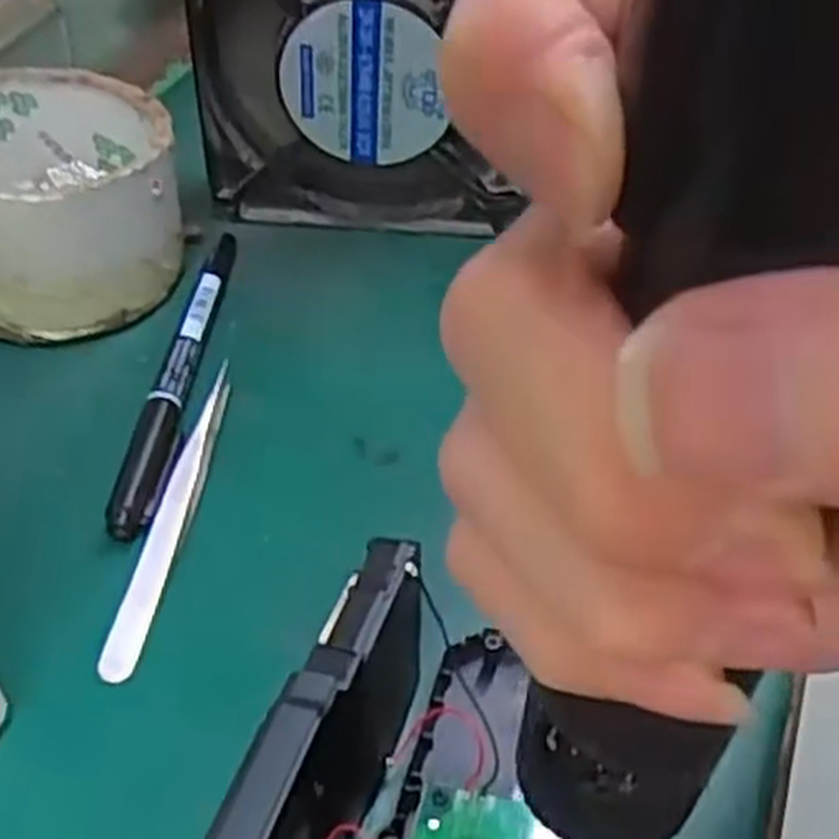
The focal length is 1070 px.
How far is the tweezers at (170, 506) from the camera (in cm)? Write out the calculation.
Opposite edges: (227, 362), (107, 684)
Real size across the line of sight: about 9.7 cm
Size in the image = sqrt((227 - 107)^2 + (684 - 362)^2) = 344 px
Distance = focal length * real size / size in the image = 1070 * 9.7 / 344 = 30.2 cm
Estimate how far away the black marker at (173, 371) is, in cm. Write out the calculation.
Opposite edges: (229, 233), (119, 541)
Real size across the line of sight: about 10.4 cm
Size in the image = sqrt((229 - 119)^2 + (541 - 233)^2) = 327 px
Distance = focal length * real size / size in the image = 1070 * 10.4 / 327 = 34.0 cm
